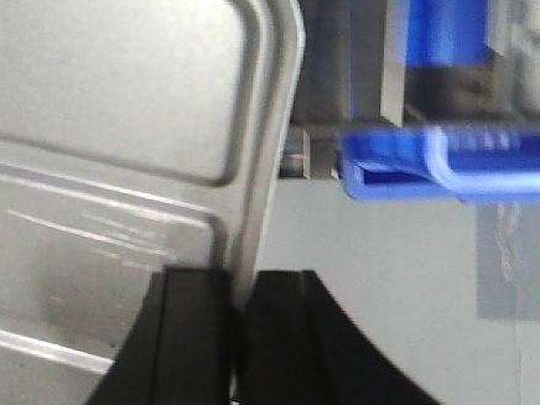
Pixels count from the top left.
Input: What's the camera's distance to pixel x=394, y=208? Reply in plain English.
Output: Along the camera's viewing axis, pixel x=394, y=208 is 1049 millimetres out.
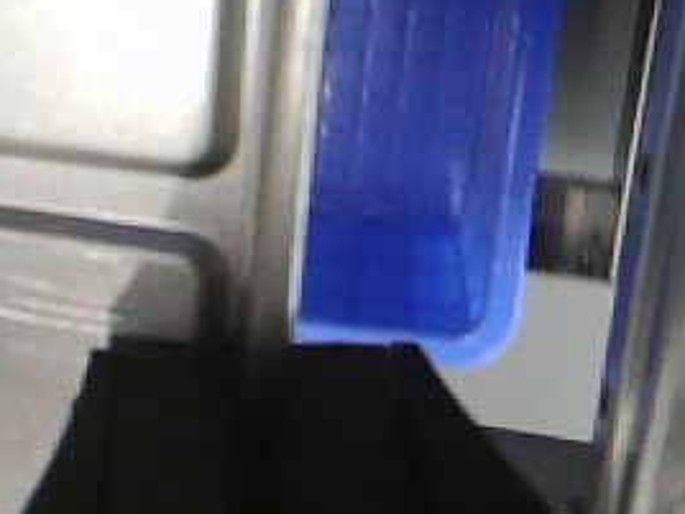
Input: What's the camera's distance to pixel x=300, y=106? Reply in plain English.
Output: Along the camera's viewing axis, pixel x=300, y=106 is 116 millimetres out.
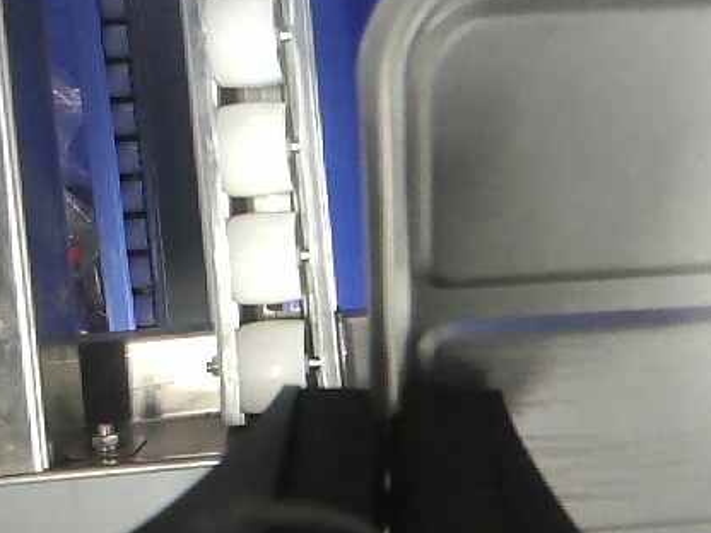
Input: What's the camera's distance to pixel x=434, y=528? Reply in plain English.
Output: Along the camera's viewing axis, pixel x=434, y=528 is 81 millimetres out.
